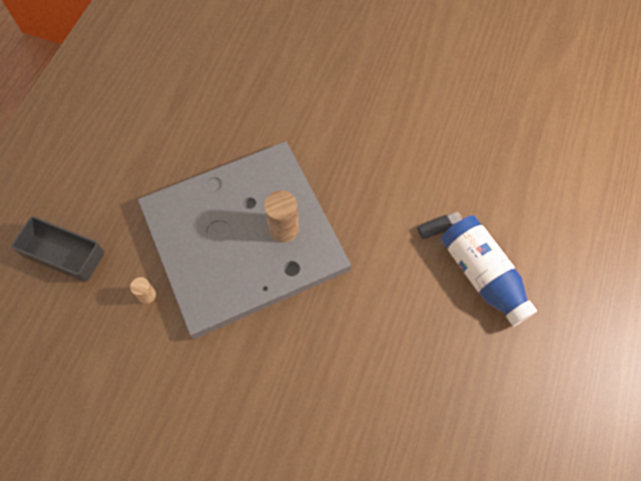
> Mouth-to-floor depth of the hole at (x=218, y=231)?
0.4 cm
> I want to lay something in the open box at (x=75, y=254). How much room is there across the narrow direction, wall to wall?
3.9 cm
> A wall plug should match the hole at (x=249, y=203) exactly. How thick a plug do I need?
1.6 cm
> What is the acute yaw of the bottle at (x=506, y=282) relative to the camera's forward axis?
30 deg
